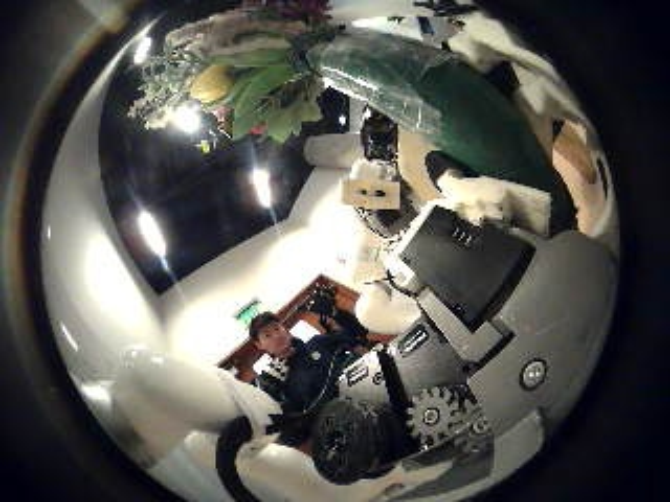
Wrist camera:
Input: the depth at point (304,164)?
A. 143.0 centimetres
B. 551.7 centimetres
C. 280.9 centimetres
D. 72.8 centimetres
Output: C
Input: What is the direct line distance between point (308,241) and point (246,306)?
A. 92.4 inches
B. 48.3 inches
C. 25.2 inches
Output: B
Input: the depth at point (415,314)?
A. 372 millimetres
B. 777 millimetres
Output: A
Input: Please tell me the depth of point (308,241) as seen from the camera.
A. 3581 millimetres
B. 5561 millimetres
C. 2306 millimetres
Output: C
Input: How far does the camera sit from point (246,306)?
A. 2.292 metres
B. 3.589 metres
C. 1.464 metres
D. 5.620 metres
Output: C
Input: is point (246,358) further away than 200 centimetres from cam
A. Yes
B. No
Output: B
